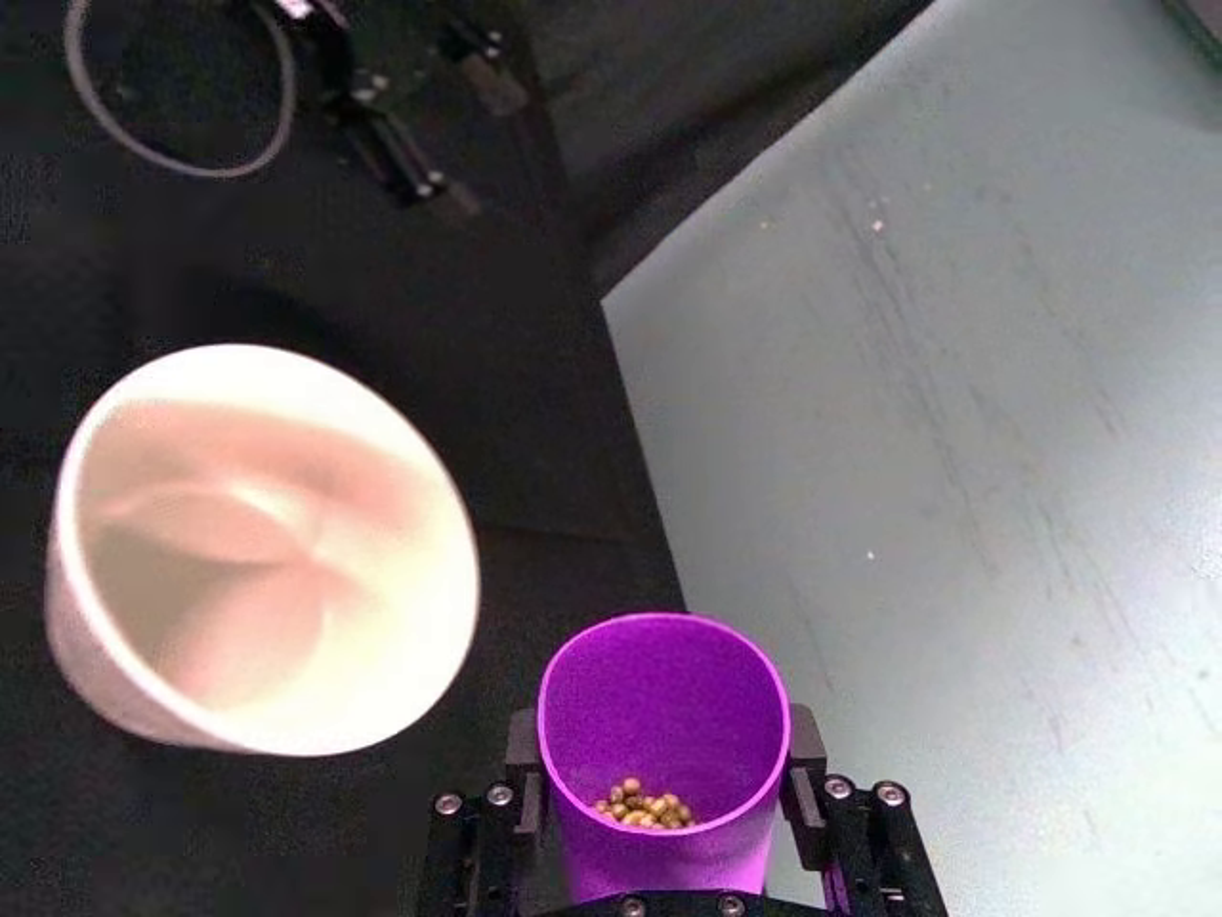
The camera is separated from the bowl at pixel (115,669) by 7.2 in.
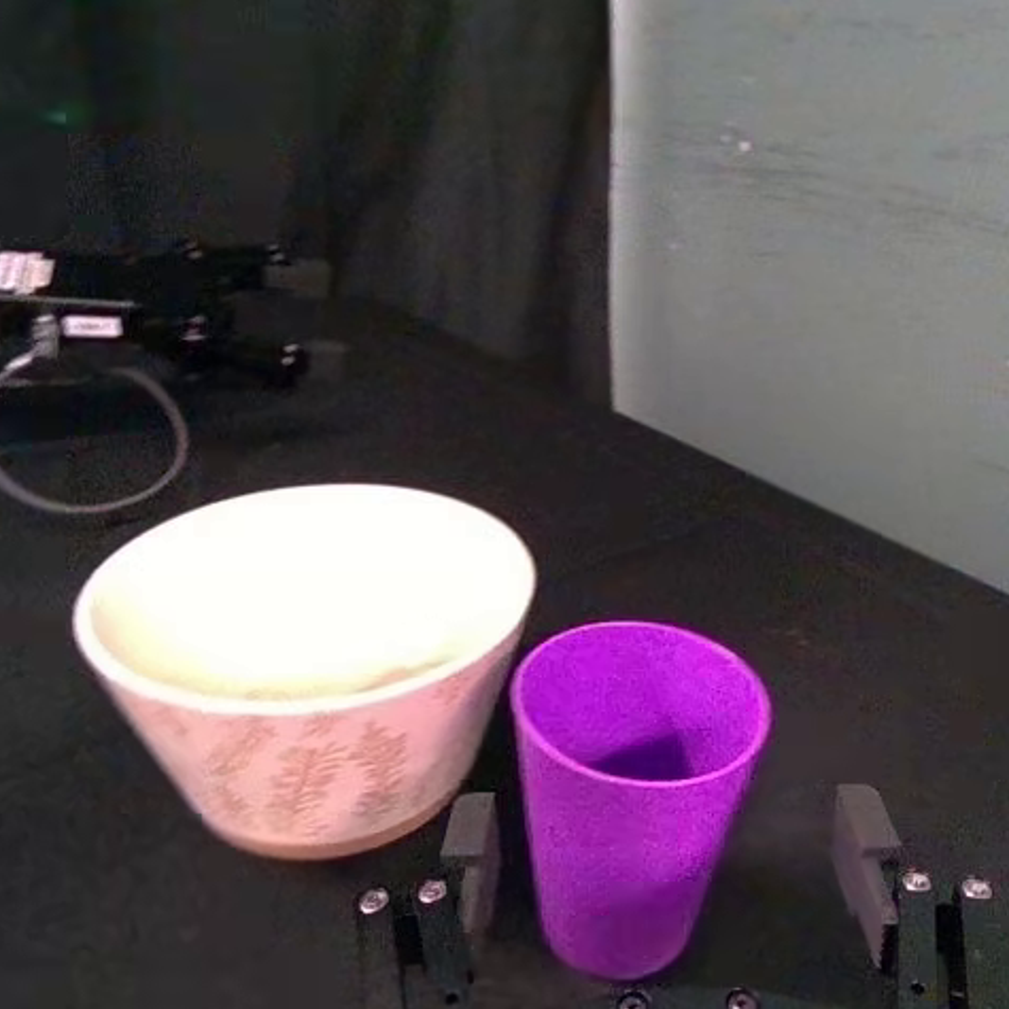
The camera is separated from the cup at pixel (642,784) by 7.1 in.
